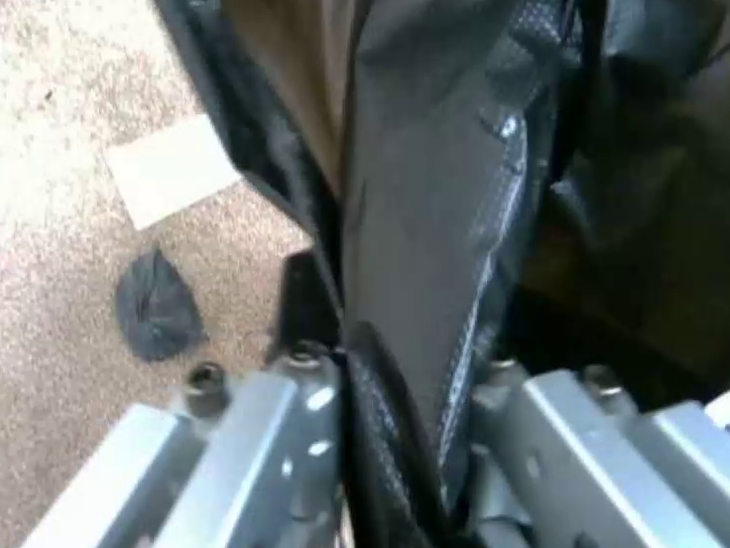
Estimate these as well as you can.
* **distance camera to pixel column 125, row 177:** 12.6 inches
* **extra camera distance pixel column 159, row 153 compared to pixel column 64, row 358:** 2.2 inches
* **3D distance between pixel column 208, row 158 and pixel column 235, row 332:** 4.0 inches
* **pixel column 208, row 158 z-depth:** 13.8 inches
